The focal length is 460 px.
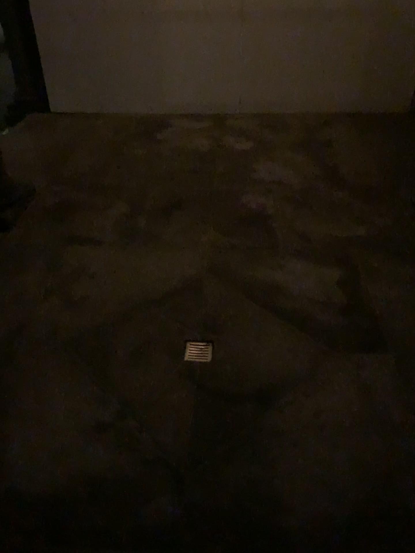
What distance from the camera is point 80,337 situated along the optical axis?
2.47 metres

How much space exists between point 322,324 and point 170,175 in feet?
7.53

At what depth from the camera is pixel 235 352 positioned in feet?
7.75

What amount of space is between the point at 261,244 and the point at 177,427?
63.2 inches

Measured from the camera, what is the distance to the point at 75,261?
3.07 meters

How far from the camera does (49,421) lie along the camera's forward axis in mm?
2020

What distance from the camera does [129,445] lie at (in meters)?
1.91

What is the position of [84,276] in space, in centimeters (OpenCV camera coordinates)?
(-78, 4, 293)

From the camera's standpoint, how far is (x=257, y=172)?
167 inches

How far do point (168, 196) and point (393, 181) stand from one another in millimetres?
1985

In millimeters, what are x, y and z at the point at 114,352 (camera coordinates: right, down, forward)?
(-478, 424, 2371)

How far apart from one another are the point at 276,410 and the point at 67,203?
2564 millimetres

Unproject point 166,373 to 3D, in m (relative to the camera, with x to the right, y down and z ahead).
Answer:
(-0.20, 0.51, 2.24)

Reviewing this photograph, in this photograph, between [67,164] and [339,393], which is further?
[67,164]

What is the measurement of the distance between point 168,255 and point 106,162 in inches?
72.6

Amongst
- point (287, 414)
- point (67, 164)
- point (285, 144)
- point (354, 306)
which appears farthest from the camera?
point (285, 144)

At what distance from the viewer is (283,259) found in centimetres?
306

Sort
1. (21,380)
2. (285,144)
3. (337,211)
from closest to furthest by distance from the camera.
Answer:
(21,380) → (337,211) → (285,144)

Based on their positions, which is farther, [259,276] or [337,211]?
[337,211]

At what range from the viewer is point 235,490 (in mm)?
1749

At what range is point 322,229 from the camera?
11.1ft

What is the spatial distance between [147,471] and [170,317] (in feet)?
3.08

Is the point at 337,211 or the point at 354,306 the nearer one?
the point at 354,306
